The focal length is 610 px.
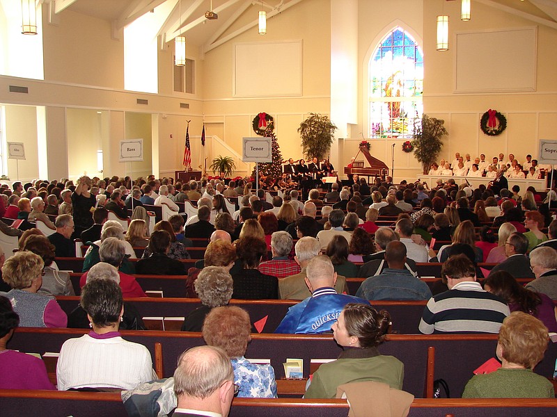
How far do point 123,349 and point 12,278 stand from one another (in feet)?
4.36

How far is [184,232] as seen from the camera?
7.77m

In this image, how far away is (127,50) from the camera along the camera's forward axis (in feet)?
63.5

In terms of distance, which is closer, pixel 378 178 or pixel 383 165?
pixel 378 178

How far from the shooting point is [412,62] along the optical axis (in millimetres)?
22594

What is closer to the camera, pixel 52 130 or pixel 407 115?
pixel 52 130

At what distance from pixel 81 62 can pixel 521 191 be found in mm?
12755

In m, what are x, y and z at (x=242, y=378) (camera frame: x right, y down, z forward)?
(-0.15, 0.73, 2.62)

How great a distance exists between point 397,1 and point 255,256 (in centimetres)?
2005

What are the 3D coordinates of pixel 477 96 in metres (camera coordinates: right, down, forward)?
(6.62, -3.74, 20.36)

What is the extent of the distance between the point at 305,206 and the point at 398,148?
14.5 meters

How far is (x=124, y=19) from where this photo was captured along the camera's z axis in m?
17.9

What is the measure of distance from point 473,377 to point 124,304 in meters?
2.13

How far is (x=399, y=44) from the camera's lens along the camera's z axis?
22781 millimetres

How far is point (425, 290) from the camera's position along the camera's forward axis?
423cm

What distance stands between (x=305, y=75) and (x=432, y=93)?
14.6 feet

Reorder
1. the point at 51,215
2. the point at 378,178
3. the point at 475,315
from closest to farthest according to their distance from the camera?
1. the point at 475,315
2. the point at 51,215
3. the point at 378,178

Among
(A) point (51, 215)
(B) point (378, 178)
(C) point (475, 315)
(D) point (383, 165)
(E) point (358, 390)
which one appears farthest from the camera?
(D) point (383, 165)

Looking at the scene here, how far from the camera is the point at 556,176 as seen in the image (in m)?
15.5

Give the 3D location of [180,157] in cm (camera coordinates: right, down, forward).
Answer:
(-344, -180, 2153)

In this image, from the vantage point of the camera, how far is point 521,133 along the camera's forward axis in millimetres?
19656

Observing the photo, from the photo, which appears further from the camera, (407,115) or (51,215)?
(407,115)

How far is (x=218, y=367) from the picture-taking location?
1917 mm
